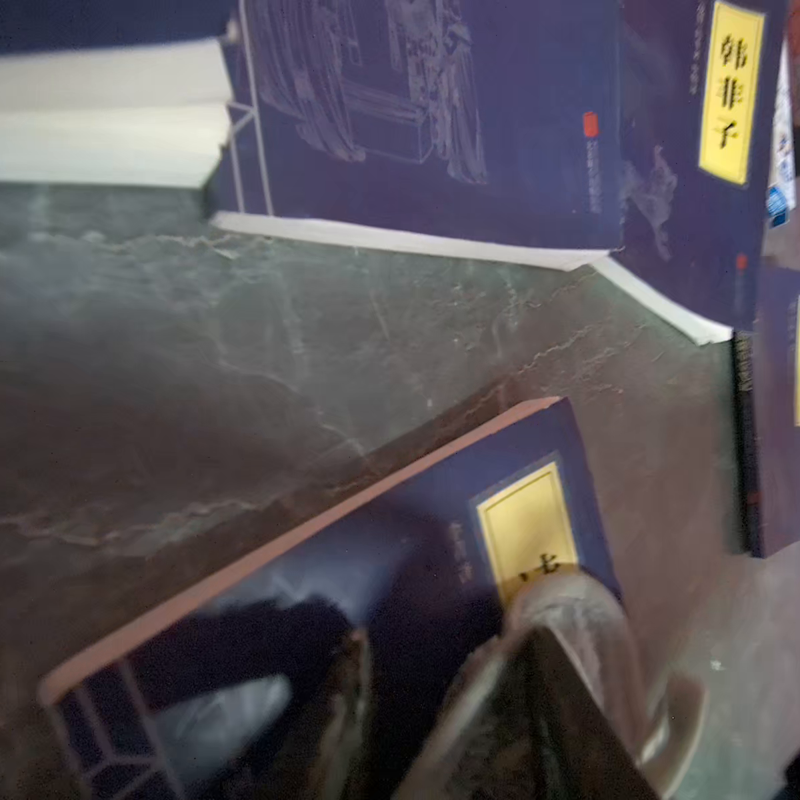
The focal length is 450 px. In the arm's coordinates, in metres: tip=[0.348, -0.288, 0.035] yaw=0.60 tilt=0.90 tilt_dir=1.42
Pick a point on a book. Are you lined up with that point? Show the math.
Book: at (171, 704)
Spot straight below the gripper: (402, 628)
Error right in the picture ≈ -0.048 m
Error up in the picture ≈ -0.001 m
Picture right, in the arm's axes = (cos(yaw), sin(yaw)) = (cos(0.60), sin(0.60)) = (0.825, 0.565)
Picture up, in the arm's axes = (-sin(yaw), cos(yaw)) = (-0.565, 0.825)
Move = error right * picture right + error up * picture up = -0.048 * (0.825, 0.565) + (-0.001) * (-0.565, 0.825) = (-0.039, -0.028) m
Goal = tip + move = (0.348, -0.288) + (-0.039, -0.028) = (0.309, -0.316) m
Length of the move = sqrt((-0.039)^2 + (-0.028)^2) = 0.048 m
Lined up (within 0.02 m)? 0.048 >= 0.02, so no
